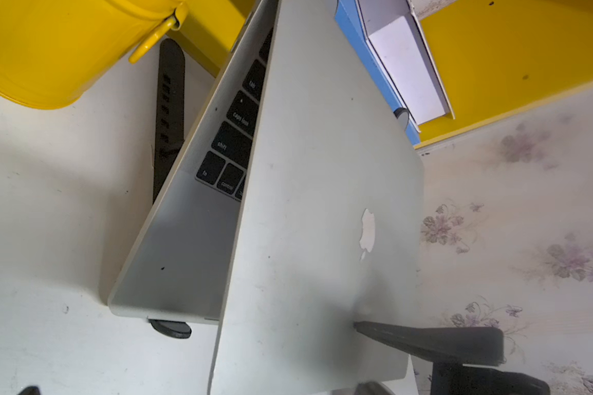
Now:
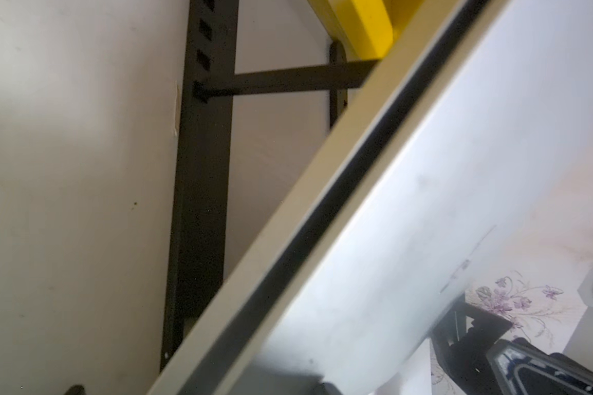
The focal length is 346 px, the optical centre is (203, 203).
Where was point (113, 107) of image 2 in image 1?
[118, 154]
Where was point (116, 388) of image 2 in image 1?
[122, 274]
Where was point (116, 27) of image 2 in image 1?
[119, 122]
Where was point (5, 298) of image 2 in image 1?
[77, 220]
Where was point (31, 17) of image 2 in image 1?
[85, 120]
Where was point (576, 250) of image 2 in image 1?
[523, 271]
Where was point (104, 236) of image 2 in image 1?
[115, 206]
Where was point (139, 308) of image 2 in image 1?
[132, 242]
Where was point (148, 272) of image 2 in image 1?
[136, 227]
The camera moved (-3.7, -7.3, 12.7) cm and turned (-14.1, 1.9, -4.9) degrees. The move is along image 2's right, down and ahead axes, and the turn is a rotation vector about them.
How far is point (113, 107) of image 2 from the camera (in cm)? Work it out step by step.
Match in image 1: (118, 154)
Lens distortion: small
Without the rotation = (118, 154) rotated by (14.1, -1.9, 4.9) degrees = (108, 53)
Parallax in y = 53 - 107 = -54 px
Pixels from centre = 53 - 203 = -150 px
Depth = (focal length × move down - pixels from centre × move ahead) / parallax = (346 × (-7.3) - (-150) × 12.7) / (-54) = (-2525.8 - (-1905)) / (-54) = -620.8 / (-54) = 11.5 cm
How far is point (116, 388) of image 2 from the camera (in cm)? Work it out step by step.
Match in image 1: (122, 274)
Lens distortion: small, but non-square pixels can throw off triangulation
Depth by eye ≈ 10.8 cm
